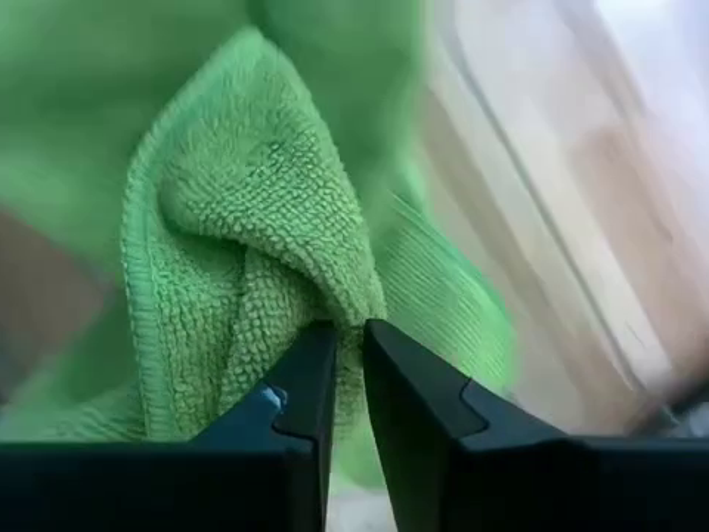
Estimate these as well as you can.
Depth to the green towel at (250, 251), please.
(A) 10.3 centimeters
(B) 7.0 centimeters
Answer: (A)
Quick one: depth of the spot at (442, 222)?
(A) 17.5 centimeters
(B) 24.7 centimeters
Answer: (B)
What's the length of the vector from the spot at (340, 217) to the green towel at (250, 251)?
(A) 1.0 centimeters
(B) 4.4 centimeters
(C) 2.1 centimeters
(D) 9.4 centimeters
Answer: (C)
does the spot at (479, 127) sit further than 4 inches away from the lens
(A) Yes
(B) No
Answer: (A)
